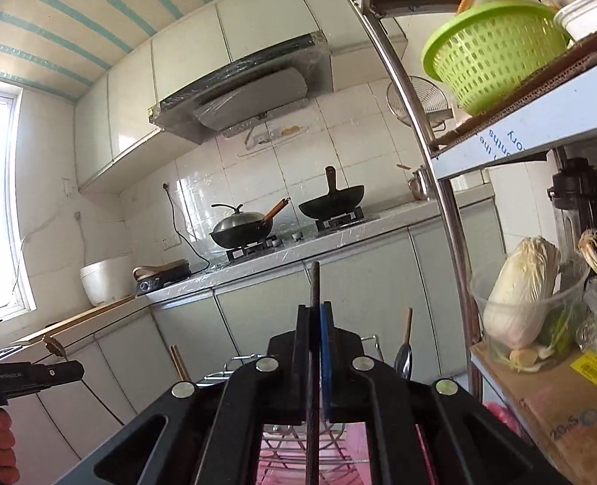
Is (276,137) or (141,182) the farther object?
(141,182)

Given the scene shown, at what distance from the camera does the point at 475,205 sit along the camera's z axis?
852 millimetres

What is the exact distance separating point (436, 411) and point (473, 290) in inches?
16.49

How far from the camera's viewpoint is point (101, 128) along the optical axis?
1268mm

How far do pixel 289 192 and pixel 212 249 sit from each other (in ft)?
1.948

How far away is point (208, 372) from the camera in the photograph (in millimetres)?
1117

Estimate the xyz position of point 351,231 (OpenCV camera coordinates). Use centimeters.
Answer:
(18.2, -3.7, 93.2)

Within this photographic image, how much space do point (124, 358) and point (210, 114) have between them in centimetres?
123.9

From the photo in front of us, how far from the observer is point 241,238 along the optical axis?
1.248 m

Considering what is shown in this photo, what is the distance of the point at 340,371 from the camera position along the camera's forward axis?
0.261 ft

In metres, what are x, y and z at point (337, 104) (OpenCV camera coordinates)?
(0.217, -0.805, 1.430)

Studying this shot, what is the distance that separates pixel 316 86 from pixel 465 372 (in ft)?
5.412

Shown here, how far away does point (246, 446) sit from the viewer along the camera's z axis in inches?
1.97

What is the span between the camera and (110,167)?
4.269ft

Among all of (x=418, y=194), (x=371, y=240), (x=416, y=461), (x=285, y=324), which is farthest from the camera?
(x=418, y=194)

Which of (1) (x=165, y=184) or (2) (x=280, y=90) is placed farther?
(1) (x=165, y=184)

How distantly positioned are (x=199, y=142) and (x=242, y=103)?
42.4 centimetres

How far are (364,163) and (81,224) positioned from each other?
5.892ft

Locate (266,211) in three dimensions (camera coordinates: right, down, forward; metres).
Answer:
(-0.185, -0.177, 1.564)

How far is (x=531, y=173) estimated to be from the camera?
0.559 metres

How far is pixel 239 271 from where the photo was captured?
1.019 metres

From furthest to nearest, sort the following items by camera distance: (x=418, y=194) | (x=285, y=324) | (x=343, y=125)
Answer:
(x=343, y=125) → (x=418, y=194) → (x=285, y=324)
